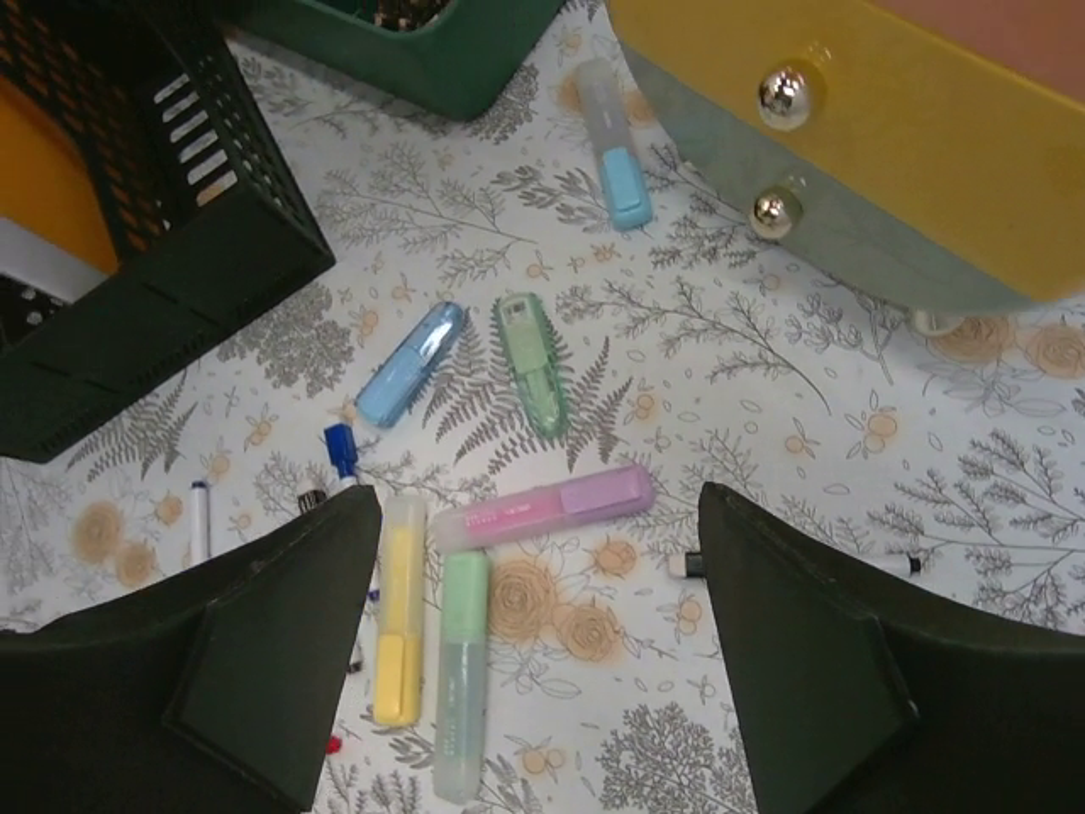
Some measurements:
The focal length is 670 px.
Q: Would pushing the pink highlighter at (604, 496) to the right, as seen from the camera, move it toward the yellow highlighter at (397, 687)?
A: no
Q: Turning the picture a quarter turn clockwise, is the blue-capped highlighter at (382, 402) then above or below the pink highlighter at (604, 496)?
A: above
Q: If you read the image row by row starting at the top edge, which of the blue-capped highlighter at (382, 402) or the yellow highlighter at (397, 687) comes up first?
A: the blue-capped highlighter
